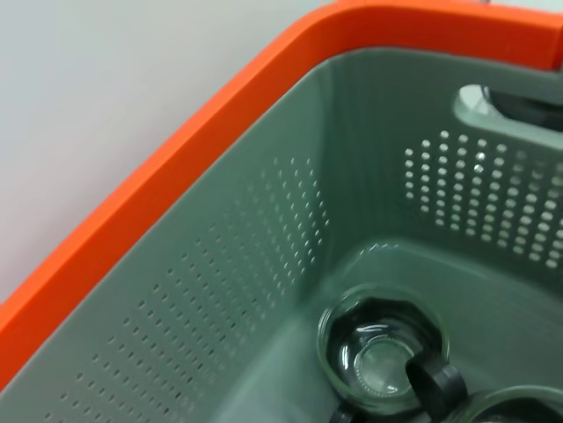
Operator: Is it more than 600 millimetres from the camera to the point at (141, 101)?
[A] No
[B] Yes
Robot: A
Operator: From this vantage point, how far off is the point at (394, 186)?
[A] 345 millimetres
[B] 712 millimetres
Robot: A
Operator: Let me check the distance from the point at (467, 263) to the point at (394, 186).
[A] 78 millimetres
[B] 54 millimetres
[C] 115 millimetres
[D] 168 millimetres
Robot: A
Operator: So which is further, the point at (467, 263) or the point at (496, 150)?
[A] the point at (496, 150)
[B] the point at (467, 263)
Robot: B
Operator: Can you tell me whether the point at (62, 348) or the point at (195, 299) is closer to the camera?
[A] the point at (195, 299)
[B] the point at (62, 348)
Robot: B
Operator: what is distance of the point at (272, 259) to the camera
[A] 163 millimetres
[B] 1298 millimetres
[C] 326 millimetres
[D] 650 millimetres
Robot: C
